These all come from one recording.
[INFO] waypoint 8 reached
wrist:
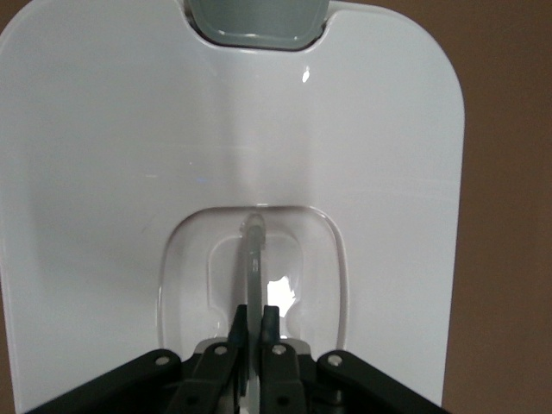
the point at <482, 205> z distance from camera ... 36.5 cm.
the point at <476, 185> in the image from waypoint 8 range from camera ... 36.0 cm.
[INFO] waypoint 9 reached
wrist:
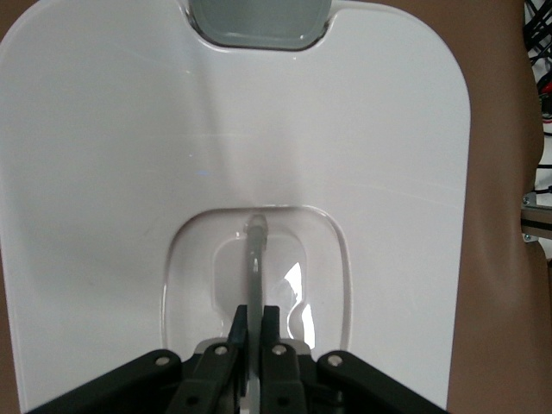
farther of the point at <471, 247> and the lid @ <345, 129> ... The point at <471, 247>.
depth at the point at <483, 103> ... 50.4 cm.
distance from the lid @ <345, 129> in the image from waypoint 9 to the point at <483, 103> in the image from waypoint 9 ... 45.6 cm.
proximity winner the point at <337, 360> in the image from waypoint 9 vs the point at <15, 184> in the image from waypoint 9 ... The point at <337, 360> in the image from waypoint 9.
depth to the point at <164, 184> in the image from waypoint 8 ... 15.7 cm.
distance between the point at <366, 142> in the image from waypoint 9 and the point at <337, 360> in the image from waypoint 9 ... 10.5 cm.
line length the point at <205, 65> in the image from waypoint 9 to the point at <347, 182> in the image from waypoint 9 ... 8.7 cm.
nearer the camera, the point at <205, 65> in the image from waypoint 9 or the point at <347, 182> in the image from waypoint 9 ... The point at <205, 65> in the image from waypoint 9.
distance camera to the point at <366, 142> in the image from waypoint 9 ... 16.8 cm.
